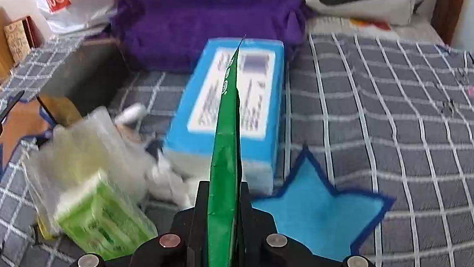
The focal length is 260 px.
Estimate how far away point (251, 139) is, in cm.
20.0
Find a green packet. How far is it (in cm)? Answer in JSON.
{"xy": [218, 265], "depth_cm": 7.5}
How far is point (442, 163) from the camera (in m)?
0.21
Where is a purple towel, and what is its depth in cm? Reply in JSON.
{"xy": [164, 33], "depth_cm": 42.9}
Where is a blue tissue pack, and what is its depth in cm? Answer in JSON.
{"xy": [188, 146], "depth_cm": 20.3}
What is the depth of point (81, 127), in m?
0.20
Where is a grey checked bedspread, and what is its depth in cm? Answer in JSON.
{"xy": [398, 119], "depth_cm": 25.3}
